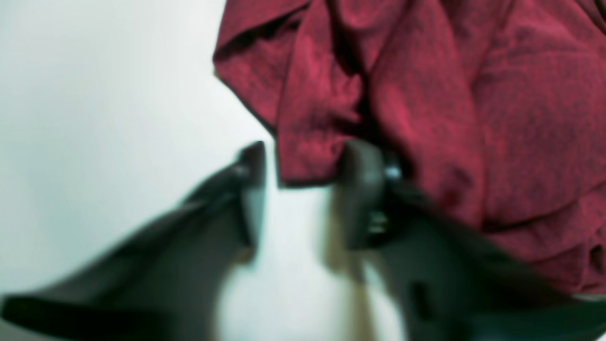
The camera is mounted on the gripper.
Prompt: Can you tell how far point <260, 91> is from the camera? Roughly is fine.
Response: About 0.12 m.

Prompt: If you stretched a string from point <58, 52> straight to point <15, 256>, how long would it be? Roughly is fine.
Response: About 0.09 m.

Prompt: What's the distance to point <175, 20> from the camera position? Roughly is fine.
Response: About 0.12 m.

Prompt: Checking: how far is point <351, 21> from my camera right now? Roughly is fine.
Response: About 0.11 m.

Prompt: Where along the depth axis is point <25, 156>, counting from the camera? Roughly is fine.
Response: About 0.11 m.

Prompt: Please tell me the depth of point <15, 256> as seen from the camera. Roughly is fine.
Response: About 0.11 m.

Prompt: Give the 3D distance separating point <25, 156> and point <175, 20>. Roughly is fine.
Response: About 0.09 m.

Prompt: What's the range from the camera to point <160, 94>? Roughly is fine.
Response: About 0.12 m.

